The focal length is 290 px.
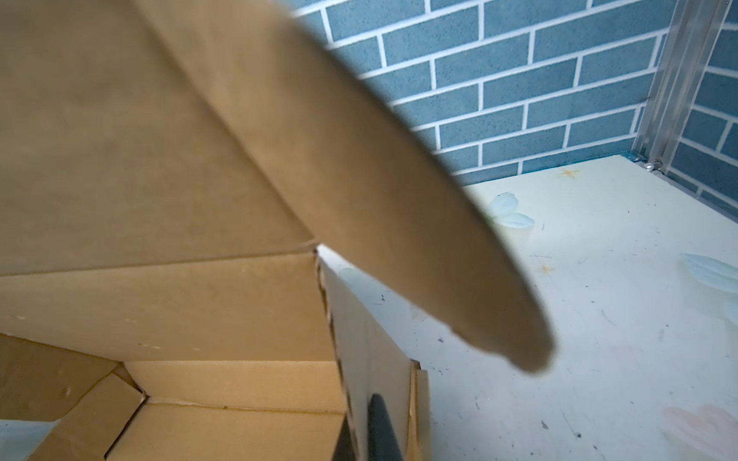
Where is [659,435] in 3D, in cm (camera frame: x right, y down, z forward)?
(18.4, 12.1, 18.0)

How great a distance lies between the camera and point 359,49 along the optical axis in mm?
395

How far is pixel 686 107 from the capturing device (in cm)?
40.1

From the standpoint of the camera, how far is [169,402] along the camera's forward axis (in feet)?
0.869

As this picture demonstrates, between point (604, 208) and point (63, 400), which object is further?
point (604, 208)

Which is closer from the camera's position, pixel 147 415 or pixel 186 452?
pixel 186 452

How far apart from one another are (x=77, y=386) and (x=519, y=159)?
58.5 centimetres

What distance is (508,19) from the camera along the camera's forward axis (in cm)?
37.7

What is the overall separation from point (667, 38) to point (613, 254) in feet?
0.974

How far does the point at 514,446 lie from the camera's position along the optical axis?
0.190m

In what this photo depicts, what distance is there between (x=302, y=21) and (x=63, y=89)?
1.285 feet

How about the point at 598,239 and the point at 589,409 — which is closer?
the point at 589,409

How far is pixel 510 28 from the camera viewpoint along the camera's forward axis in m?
0.382

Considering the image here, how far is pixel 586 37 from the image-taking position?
0.388 m

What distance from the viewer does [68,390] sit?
0.720 feet

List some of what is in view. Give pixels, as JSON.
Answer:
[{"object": "cardboard box", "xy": [221, 296]}]

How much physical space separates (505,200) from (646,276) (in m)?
0.171

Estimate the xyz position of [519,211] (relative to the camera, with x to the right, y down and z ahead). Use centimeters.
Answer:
(19.6, -2.2, 38.4)
